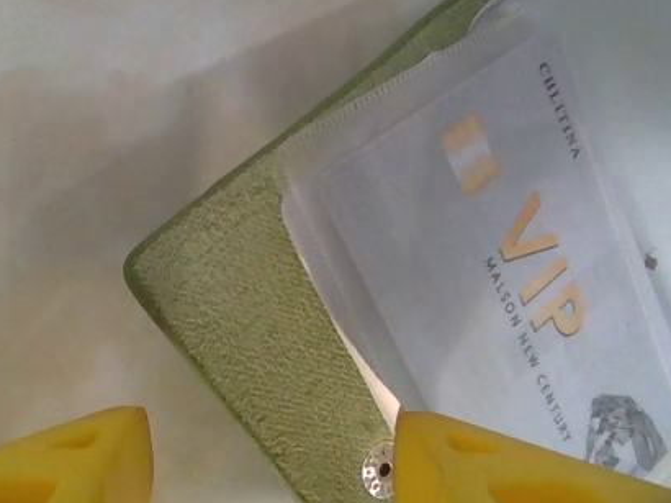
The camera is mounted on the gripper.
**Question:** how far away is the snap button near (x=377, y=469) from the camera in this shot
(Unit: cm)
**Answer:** 12.2 centimetres

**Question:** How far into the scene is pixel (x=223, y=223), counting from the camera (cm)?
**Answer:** 10.4 centimetres

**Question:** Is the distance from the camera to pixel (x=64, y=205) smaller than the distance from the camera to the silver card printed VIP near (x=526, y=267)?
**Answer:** yes

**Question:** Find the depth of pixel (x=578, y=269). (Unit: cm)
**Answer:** 12.8 centimetres

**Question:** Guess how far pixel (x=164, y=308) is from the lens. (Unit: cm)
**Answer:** 10.5 centimetres

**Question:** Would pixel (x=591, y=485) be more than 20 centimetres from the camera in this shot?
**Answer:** no

